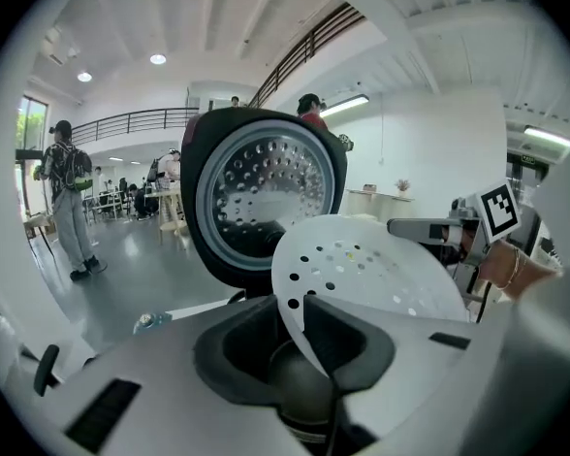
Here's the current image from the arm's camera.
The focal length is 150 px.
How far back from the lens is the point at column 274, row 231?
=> approx. 242mm
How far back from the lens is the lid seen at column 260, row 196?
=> approx. 202mm
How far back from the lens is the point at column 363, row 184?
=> approx. 2531mm
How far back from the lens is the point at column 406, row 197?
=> approx. 1702mm
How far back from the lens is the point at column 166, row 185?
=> approx. 1829mm
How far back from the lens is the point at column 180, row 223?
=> approx. 1770mm
